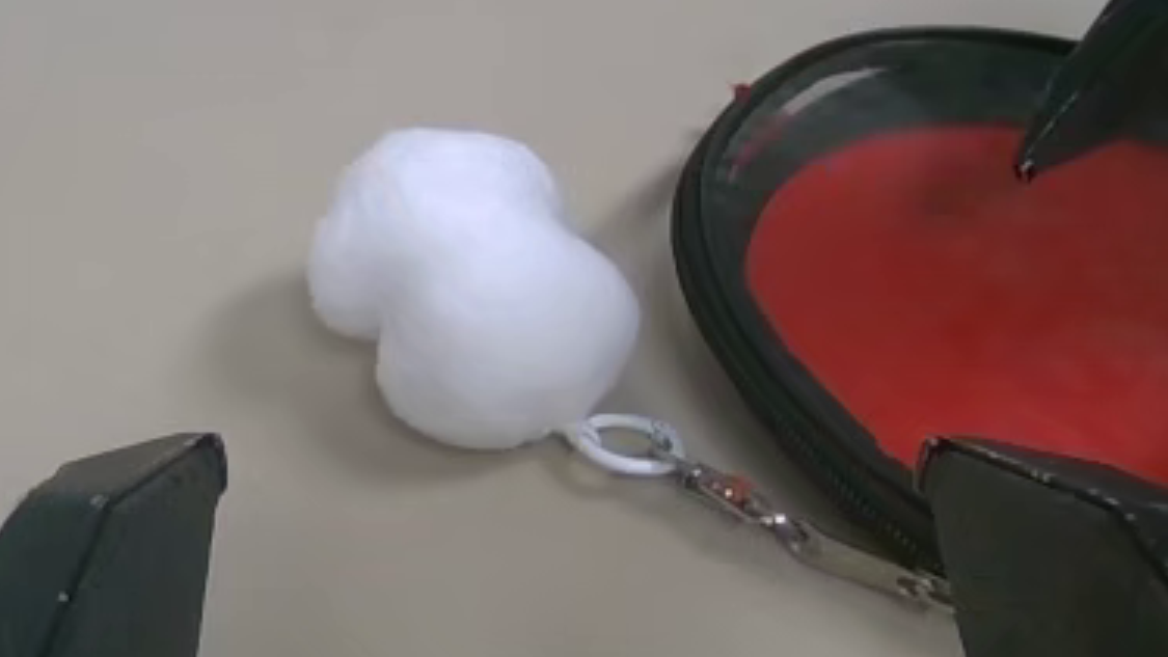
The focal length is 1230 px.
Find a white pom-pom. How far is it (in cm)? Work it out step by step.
Pixel: (446, 253)
Edge pixels: (365, 156), (573, 421)
Apparent span = sqrt((573 - 365)^2 + (421 - 156)^2) = 337 px
Real span ≈ 6.2 cm
Depth = focal length * real span / apparent span = 1230 * 6.2 / 337 = 22.6 cm
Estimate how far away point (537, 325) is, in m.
0.21
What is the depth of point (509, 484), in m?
0.22
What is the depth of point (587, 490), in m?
0.22
